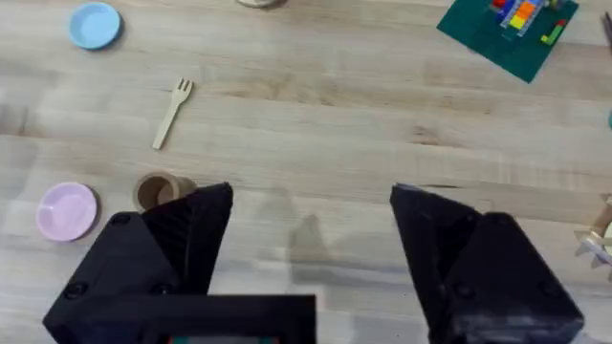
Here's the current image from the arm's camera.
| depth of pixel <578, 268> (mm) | 455 |
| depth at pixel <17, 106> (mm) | 513 |
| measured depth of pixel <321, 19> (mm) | 539 |
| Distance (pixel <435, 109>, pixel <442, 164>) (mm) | 82 |
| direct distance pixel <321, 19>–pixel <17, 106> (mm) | 470 |
